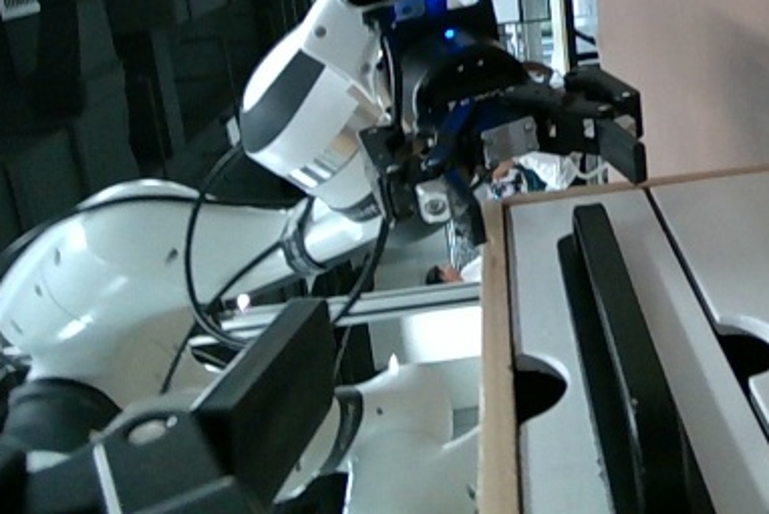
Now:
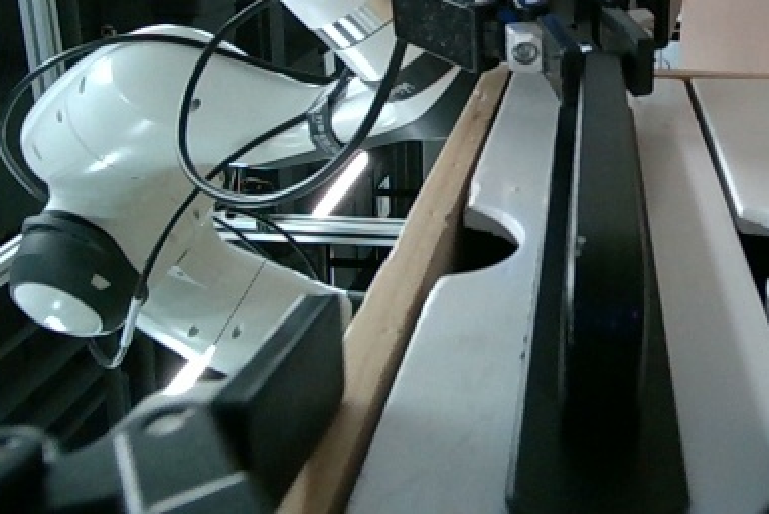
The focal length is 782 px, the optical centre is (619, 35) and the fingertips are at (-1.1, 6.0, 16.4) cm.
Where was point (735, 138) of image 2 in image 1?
[697, 243]
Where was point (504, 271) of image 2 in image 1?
[564, 407]
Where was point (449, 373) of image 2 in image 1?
[558, 498]
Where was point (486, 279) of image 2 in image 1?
[554, 416]
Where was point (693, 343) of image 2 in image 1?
[707, 443]
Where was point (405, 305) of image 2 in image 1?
[511, 450]
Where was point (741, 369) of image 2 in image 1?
[743, 462]
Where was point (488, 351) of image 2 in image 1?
[576, 476]
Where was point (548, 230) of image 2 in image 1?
[583, 364]
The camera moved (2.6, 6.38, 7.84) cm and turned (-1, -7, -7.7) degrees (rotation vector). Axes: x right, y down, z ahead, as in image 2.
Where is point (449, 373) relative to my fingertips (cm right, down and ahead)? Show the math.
Same point in image 1: (558, 498)
Lens distortion: small
With the camera's turn undone = (558, 498) rotated by (1, 7, 7.7) degrees = (594, 471)
Shift in x = 594 - 449 = 145 px
Pixels from centre = 594 - 619 = -25 px
Depth = (focal length * move right - pixels from centre * move ahead) / shift = (782 * 2.6 - (-25) * 7.84) / 145 = (2033.2 - (-196)) / 145 = 2229.2 / 145 = 15.4 cm
Right of the camera = (x - centre x) * depth / focal length = (449 - 619) * 15.4 / 782 = -3.3 cm
Down from the camera = (y - centre y) * depth / focal length = (373 - 35) * 15.4 / 782 = 6.7 cm
Offset = (right, down, depth) - fingertips = (-3.3, 6.7, 15.4) - (-1.1, 6.0, 16.4) = (-2.2, 0.7, -1.0) cm
If I closed now, would that point be between the fingertips? maybe
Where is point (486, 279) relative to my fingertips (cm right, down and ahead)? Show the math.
Same point in image 1: (554, 416)
Lens distortion: small
With the camera's turn undone = (554, 416) rotated by (1, 7, 7.7) degrees = (601, 391)
Shift in x = 601 - 486 = 115 px
Pixels from centre = 601 - 619 = -18 px
Depth = (focal length * move right - pixels from centre * move ahead) / shift = (782 * 2.6 - (-18) * 7.84) / 115 = (2033.2 - (-141.12)) / 115 = 2174.32 / 115 = 18.9 cm
Right of the camera = (x - centre x) * depth / focal length = (486 - 619) * 18.9 / 782 = -3.2 cm
Down from the camera = (y - centre y) * depth / focal length = (279 - 35) * 18.9 / 782 = 5.9 cm
Offset = (right, down, depth) - fingertips = (-3.2, 5.9, 18.9) - (-1.1, 6.0, 16.4) = (-2.1, -0.1, 2.5) cm
If I closed now, would that point be between the fingertips? no
